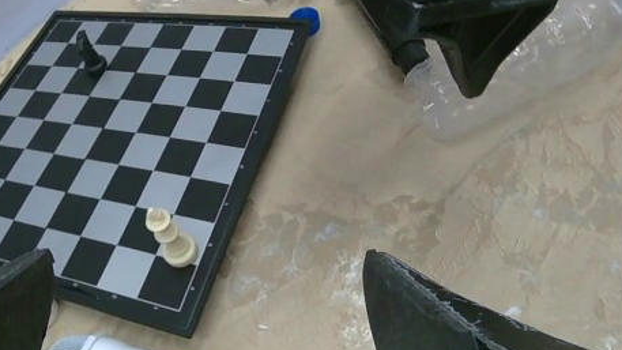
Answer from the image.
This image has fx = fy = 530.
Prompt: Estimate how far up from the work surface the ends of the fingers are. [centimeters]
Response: The drop is 22.5cm.

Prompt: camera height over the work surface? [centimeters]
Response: The camera is at 35.4cm.

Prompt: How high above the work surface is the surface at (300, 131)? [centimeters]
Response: Its height is 0.0cm.

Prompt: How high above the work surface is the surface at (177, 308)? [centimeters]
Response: It's 2.0cm up.

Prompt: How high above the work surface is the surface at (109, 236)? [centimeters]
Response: It's 2.1cm up.

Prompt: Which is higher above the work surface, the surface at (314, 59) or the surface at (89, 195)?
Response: It's the surface at (89, 195).

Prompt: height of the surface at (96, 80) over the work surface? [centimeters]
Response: Its height is 2.1cm.

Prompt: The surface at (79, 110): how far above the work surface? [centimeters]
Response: Its height is 2.1cm.

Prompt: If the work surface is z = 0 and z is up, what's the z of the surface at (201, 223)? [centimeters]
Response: Its height is 2.1cm.

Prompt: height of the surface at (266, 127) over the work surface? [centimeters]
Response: It's 2.0cm up.

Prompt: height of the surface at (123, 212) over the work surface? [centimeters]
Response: It's 2.1cm up.

